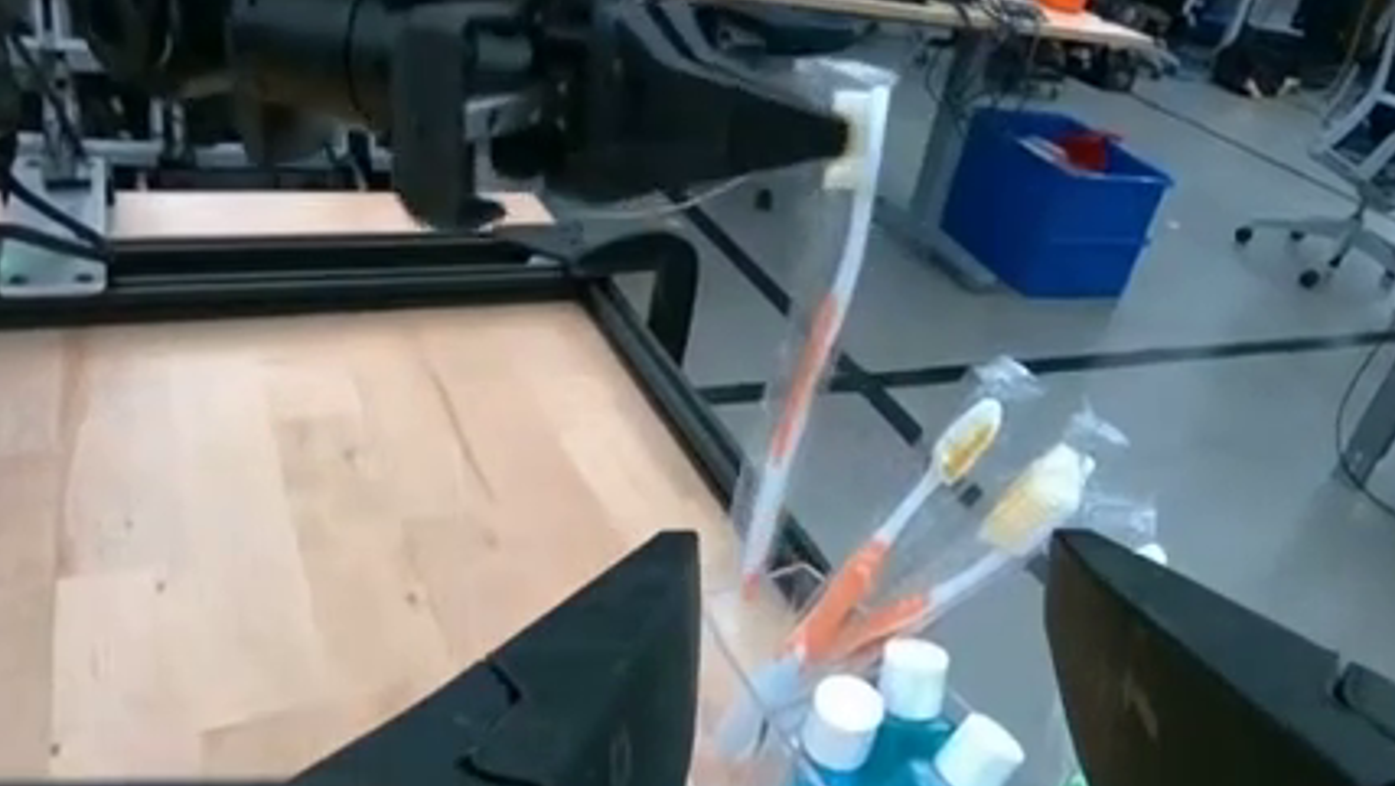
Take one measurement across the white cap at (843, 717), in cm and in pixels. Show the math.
Real size ~ 2.9 cm
Edge pixels: (828, 769), (855, 679)
Size in the image = sqrt((855 - 828)**2 + (769 - 679)**2) = 94 px
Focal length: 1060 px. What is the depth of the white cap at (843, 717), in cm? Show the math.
Distance from the camera = focal length * real size / size in the image = 1060 * 2.9 / 94 = 32.7 cm
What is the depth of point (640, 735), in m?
0.077
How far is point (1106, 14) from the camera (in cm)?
301.5
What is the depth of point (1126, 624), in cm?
8.6
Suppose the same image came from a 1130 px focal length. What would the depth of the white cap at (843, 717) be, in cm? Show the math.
Distance from the camera = focal length * real size / size in the image = 1130 * 2.9 / 94 = 34.9 cm
